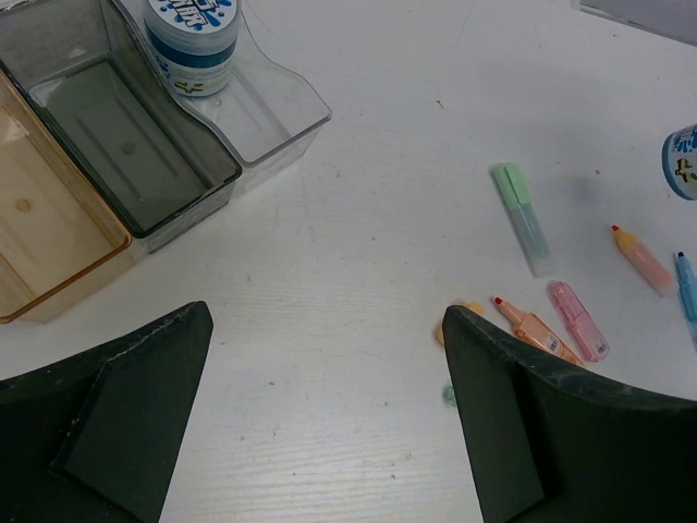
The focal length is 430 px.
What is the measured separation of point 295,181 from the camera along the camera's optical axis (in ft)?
1.186

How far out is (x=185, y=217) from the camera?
0.929 ft

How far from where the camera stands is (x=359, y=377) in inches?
13.57

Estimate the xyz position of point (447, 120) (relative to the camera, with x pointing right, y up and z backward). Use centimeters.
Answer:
(10.7, 14.5, -42.6)

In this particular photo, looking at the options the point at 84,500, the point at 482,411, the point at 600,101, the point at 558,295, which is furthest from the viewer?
the point at 600,101

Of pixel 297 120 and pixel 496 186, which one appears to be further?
pixel 496 186

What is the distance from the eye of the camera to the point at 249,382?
0.317 metres

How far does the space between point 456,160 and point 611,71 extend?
0.282 meters

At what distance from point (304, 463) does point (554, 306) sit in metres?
0.281

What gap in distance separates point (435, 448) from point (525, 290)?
0.174 m

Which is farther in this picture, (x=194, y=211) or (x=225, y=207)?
(x=225, y=207)

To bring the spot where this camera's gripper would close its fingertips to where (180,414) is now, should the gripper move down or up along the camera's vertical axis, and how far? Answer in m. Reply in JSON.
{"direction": "down", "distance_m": 0.027}

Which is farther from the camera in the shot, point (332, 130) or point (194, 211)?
point (332, 130)

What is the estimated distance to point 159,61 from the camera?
0.996 feet

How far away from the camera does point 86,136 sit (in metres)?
0.314

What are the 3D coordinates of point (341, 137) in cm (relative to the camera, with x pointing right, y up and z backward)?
(0.1, 11.5, -38.3)

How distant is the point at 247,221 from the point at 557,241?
314 mm

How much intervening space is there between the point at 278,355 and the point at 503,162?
0.980 ft

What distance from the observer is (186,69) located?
306mm

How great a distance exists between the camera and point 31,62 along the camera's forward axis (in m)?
0.289

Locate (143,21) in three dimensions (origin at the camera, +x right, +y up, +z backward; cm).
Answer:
(-13.2, 16.4, -28.4)

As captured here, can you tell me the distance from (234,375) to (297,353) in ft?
0.164

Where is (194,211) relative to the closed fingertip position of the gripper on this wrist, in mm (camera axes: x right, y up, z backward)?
(-93, 53, -138)

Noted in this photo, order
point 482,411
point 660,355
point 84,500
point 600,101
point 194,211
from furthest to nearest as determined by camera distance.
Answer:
point 600,101 > point 660,355 > point 194,211 > point 482,411 > point 84,500

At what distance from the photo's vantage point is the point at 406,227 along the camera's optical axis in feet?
1.266

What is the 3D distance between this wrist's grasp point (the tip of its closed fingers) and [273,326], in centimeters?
19.0

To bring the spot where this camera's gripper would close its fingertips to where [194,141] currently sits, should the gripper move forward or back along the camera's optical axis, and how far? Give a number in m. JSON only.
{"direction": "forward", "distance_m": 0.148}
